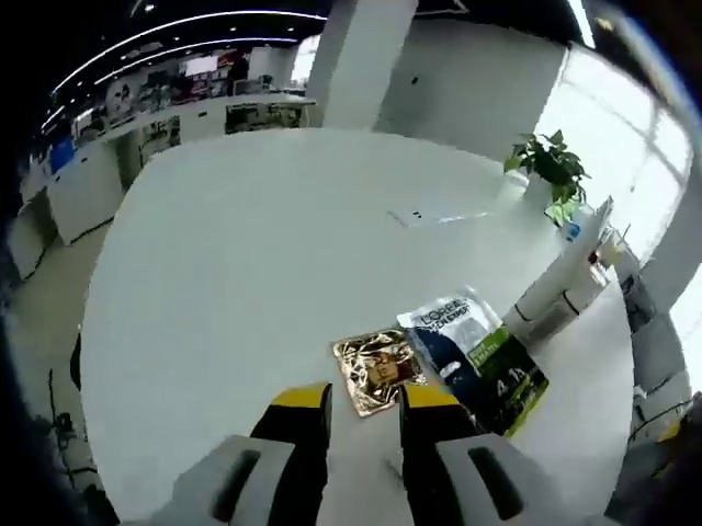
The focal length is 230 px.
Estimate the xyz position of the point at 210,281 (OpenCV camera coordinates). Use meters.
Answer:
(-0.140, 0.003, 0.182)

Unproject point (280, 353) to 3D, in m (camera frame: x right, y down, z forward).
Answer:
(-0.060, 0.056, 0.157)

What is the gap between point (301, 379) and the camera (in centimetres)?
14.7

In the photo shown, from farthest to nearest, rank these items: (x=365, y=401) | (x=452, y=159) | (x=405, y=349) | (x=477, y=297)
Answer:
(x=452, y=159) > (x=477, y=297) > (x=405, y=349) > (x=365, y=401)

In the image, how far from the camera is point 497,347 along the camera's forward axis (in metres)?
0.20

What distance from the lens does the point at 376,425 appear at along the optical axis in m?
0.13

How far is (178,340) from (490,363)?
0.27m

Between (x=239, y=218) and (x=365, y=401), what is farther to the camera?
(x=239, y=218)

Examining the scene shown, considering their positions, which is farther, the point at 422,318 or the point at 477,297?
the point at 477,297

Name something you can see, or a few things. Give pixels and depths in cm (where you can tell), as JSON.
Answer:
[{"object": "potted plant", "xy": [551, 170]}, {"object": "white table", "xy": [252, 263], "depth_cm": 20.9}, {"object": "gold sachet", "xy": [380, 370], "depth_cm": 16.3}]

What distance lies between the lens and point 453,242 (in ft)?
1.04

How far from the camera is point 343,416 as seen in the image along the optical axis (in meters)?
0.14

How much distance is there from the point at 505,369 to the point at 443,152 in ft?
3.09

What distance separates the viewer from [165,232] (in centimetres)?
20.6

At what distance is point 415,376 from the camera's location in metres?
0.17

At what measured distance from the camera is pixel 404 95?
232.4cm

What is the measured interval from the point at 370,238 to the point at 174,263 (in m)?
0.23

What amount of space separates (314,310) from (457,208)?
363mm
